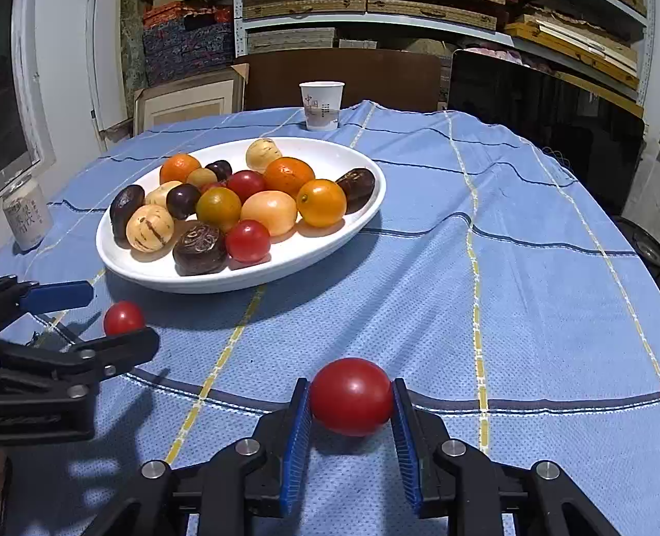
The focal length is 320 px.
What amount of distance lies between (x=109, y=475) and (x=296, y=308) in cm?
15.0

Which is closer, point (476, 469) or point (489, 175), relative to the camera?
point (476, 469)

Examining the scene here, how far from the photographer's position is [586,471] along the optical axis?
0.316 feet

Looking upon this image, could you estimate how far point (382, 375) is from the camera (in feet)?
0.360

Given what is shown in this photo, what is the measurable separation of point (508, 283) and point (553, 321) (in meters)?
0.045

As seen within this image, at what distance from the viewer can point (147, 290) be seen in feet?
0.700

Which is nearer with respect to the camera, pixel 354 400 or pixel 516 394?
pixel 354 400

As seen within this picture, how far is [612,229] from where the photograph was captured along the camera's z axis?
10.11 inches

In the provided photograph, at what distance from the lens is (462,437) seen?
12.5 cm

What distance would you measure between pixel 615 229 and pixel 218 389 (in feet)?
1.366

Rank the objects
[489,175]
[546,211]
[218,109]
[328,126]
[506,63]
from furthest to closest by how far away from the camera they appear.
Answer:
[218,109] → [506,63] → [328,126] → [489,175] → [546,211]

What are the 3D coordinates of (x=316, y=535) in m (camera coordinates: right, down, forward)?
(-0.008, 0.105, 0.093)

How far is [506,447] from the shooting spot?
0.118m

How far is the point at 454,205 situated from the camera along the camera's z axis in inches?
11.04

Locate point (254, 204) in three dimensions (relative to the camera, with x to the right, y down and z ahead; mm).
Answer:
(-57, -49, 232)

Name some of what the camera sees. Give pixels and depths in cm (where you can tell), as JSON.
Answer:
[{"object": "pale can", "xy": [27, 216]}, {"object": "held tomato", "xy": [351, 396], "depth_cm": 10.2}]

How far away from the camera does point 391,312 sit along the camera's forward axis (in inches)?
7.24

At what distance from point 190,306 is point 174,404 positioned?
0.239 ft
